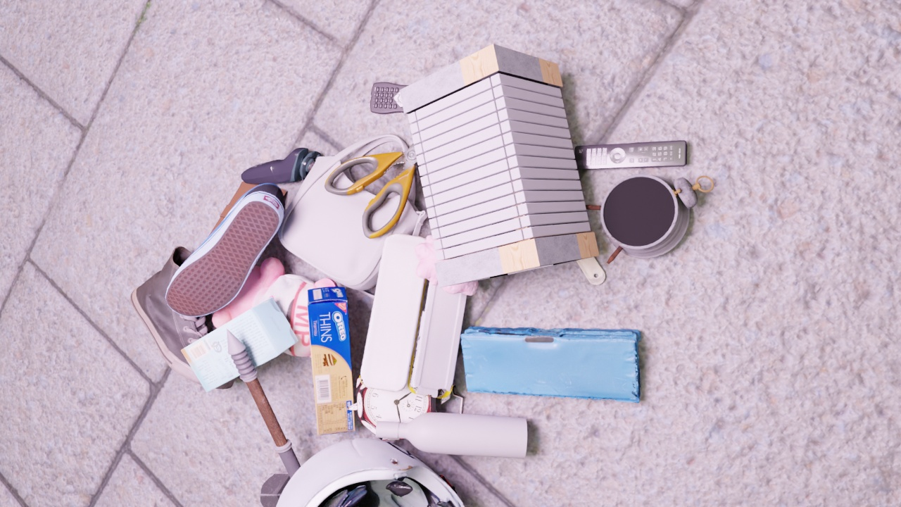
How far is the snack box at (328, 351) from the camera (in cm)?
90.9
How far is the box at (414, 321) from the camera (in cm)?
85.9
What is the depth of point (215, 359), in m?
0.900
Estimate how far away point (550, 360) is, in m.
0.813
